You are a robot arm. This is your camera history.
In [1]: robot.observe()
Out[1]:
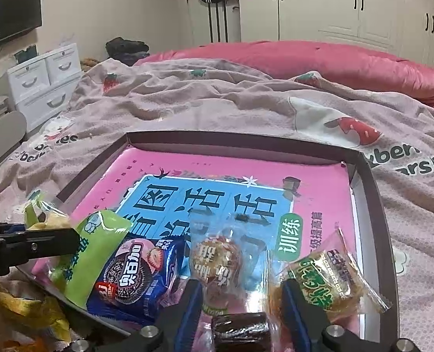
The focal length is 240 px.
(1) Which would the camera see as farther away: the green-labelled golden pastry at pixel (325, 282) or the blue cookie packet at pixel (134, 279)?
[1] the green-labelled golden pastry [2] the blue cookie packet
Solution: 2
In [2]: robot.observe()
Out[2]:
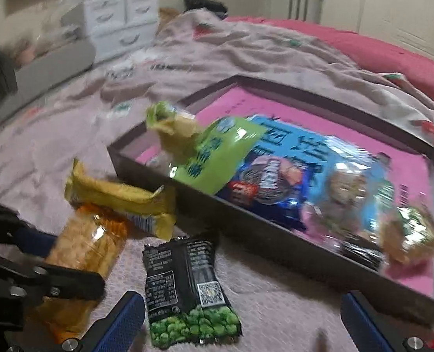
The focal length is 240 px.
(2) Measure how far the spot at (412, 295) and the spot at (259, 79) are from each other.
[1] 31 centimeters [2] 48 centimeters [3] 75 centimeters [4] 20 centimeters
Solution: 1
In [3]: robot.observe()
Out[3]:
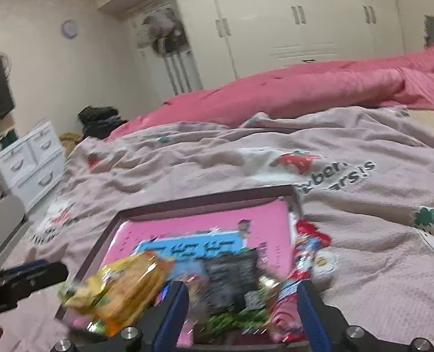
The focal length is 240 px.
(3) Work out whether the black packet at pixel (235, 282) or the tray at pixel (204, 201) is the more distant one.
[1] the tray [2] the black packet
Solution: 1
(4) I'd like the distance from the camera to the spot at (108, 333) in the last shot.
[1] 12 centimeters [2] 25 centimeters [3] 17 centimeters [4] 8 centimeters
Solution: 3
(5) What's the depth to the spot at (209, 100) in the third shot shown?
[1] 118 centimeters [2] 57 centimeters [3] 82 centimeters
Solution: 3
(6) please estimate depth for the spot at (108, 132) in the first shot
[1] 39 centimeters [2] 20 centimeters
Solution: 1
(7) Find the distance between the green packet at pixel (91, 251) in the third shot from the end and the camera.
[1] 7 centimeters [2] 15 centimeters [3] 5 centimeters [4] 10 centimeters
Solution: 2
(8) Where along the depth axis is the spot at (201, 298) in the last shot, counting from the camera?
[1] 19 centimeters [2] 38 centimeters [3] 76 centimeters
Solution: 1
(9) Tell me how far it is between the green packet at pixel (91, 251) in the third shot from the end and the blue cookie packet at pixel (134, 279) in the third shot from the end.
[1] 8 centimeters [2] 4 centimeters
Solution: 2
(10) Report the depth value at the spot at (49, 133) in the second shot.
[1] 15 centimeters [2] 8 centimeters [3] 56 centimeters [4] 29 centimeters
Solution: 4
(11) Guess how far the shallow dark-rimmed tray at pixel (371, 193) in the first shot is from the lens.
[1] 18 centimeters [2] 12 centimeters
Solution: 1
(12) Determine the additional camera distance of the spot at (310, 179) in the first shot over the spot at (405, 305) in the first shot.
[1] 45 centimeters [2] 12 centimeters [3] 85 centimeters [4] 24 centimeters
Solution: 2
